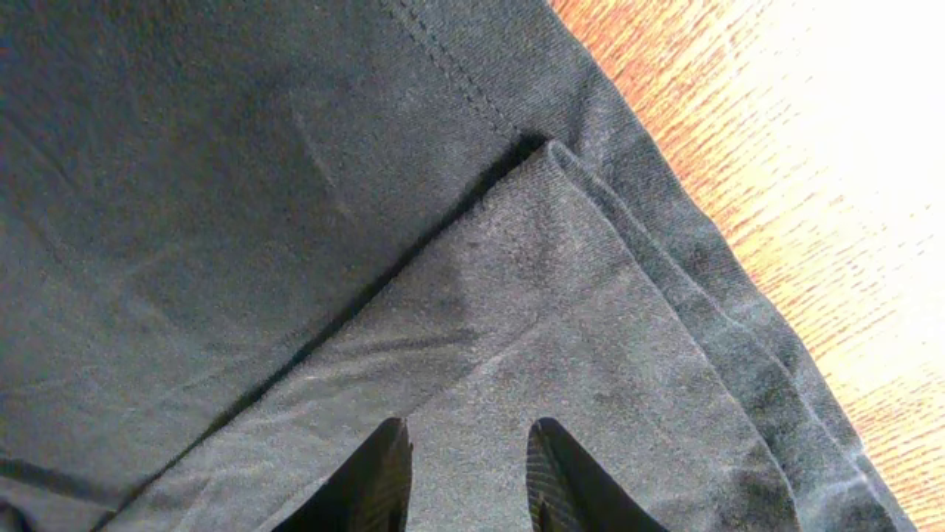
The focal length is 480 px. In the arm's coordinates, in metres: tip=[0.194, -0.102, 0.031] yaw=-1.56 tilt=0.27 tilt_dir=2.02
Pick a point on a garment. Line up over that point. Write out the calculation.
Garment: at (356, 223)
Spot straight below the gripper: (505, 320)
Error right in the picture ~ -0.041 m
Error up in the picture ~ 0.022 m
Picture right, in the arm's axes = (cos(yaw), sin(yaw)) = (cos(-1.56), sin(-1.56)) = (0.011, -1.000)
Picture up, in the arm's axes = (-sin(yaw), cos(yaw)) = (1.000, 0.011)
Move = error right * picture right + error up * picture up = -0.041 * (0.011, -1.000) + 0.022 * (1.000, 0.011) = (0.022, 0.041) m
Goal = tip + move = (0.194, -0.102) + (0.022, 0.041) = (0.216, -0.061) m
Length of the move = sqrt(0.022**2 + 0.041**2) = 0.047 m
Lined up to begin with (within 0.02 m)? 0.047 >= 0.02, so no
